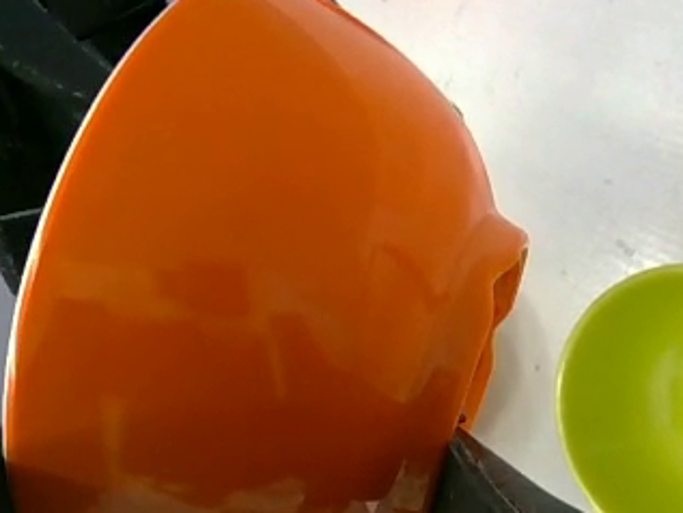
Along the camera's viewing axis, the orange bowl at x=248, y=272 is 0.11 m out.
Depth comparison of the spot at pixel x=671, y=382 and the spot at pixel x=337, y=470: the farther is the spot at pixel x=671, y=382.
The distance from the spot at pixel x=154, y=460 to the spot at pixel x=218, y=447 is 0.01 m.
